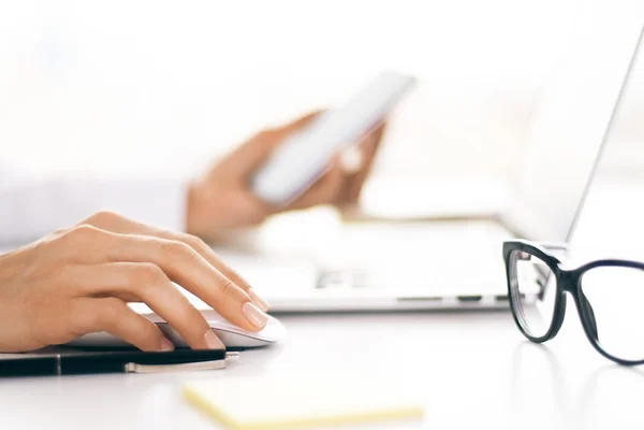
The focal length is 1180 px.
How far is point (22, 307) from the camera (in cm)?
55.8
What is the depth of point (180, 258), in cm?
56.5
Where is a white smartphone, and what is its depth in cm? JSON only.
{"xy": [326, 140], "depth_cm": 81.4}
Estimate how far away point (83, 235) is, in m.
0.57
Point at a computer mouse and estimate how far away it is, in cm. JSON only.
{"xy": [177, 340], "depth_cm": 56.1}
